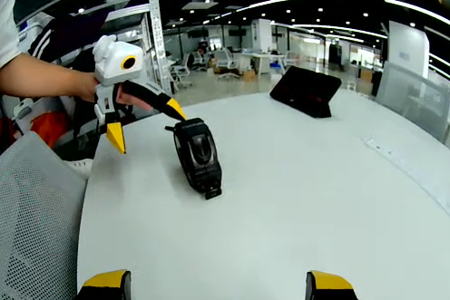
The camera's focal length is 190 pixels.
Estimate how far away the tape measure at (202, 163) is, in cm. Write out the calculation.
Physical span ≈ 11.1 cm
Endpoints: (183, 119), (216, 196)
Apparent span = √((216 − 183)² + (196 − 119)²) = 84 px
Depth = focal length × physical span / apparent span = 190 × 11.1 / 84 = 25.1 cm
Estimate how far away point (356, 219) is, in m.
0.198
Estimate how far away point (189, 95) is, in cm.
315.2
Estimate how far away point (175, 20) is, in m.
4.036
